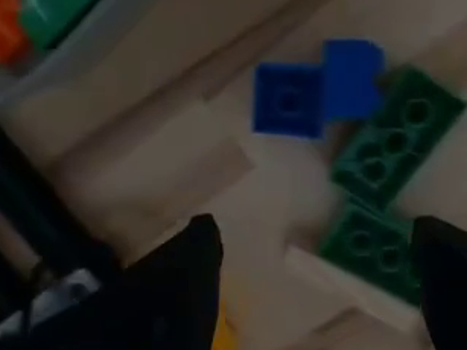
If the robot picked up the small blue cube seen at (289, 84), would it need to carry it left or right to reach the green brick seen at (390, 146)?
Right.
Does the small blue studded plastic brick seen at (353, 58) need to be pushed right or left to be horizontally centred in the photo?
Left.
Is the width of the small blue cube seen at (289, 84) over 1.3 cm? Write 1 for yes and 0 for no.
1
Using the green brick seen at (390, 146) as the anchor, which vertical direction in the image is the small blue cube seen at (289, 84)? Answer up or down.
Up.
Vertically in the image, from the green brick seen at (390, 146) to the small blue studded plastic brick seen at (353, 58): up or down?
Up.
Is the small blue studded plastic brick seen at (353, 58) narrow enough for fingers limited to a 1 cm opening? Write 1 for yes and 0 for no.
0
